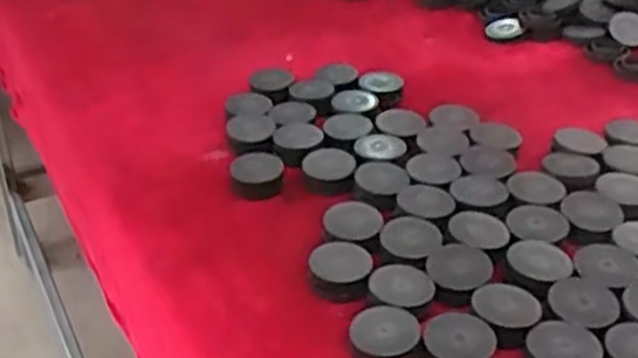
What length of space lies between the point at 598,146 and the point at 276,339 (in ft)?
0.848

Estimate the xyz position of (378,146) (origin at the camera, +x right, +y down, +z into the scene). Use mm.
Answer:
(38, -21, 542)

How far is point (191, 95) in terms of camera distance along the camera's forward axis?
61.6 cm

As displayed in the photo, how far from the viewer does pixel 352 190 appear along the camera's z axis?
0.503 m

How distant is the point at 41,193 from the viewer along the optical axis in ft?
5.209

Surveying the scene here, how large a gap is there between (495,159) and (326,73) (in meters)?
0.155

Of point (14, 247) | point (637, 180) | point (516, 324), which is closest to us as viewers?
point (516, 324)

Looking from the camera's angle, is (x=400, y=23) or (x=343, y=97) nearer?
(x=343, y=97)

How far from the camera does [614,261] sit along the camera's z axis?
0.444m

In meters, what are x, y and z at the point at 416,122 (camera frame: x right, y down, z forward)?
(0.065, -0.038, 0.566)

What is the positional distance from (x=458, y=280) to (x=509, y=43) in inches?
12.70

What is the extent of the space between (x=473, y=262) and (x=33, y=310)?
1392 mm

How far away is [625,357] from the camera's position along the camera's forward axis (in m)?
0.387

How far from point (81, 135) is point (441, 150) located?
27.1 cm

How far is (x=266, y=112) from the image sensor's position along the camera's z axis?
58.0 centimetres

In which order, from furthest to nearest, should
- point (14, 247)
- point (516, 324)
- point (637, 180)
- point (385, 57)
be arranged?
point (14, 247) → point (385, 57) → point (637, 180) → point (516, 324)

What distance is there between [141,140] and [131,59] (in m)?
0.077

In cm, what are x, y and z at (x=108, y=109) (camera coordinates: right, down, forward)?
(-15.8, -5.2, 61.4)

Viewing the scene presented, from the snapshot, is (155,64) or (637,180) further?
(155,64)

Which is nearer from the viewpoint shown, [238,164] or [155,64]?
[238,164]

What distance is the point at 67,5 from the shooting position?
2.590 ft

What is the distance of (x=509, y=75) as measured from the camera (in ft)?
2.151

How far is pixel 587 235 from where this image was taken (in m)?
0.466
